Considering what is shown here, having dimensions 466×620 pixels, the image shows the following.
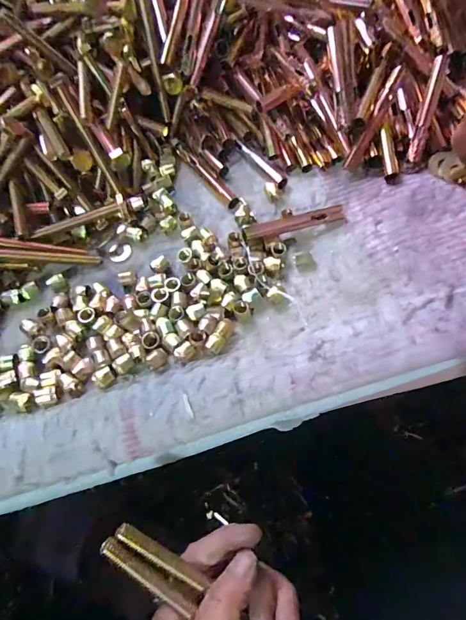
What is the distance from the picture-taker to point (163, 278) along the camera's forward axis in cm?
29.7

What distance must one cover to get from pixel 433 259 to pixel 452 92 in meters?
0.16

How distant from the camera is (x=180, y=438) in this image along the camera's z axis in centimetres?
24.8

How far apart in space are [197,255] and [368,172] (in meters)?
0.17

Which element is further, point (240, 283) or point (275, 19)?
point (275, 19)

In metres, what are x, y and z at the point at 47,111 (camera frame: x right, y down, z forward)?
(-0.151, -0.162, 0.320)

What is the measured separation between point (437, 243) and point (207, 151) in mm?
210

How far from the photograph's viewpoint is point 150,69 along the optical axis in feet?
1.14

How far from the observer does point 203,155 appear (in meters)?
0.36

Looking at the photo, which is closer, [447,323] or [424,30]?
[447,323]

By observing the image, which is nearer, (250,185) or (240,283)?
(240,283)

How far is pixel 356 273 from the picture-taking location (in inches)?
11.53

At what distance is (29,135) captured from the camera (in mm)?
311

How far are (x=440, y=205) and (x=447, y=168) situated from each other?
0.03m

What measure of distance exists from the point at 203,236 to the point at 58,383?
15.2cm

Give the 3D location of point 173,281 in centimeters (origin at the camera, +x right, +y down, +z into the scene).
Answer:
(-4.4, -2.1, 29.5)

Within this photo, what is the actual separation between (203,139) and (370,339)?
0.23 meters

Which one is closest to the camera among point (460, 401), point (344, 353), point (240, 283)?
point (344, 353)

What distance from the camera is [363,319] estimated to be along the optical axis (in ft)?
0.88

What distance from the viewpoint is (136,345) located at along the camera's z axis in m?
0.27

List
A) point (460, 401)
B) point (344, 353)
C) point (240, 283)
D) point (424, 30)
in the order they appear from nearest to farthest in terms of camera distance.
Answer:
point (344, 353)
point (240, 283)
point (424, 30)
point (460, 401)

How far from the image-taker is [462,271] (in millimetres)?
276

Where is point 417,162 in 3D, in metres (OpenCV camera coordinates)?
(0.152, -0.122, 0.324)
